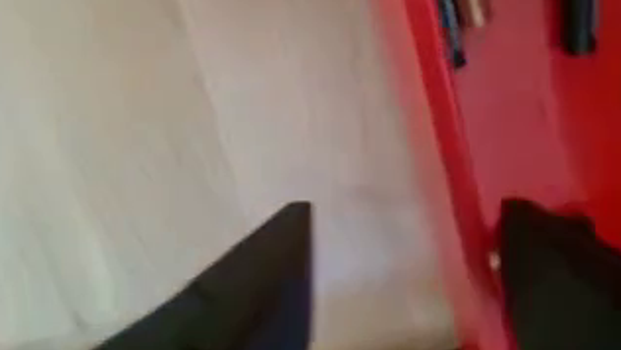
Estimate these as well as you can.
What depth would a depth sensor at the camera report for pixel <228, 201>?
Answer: approx. 0.221 meters
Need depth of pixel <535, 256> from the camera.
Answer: approx. 0.086 meters
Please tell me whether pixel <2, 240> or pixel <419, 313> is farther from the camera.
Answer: pixel <419, 313>
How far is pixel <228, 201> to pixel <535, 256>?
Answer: approx. 0.147 meters
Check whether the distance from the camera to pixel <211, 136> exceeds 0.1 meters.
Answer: yes
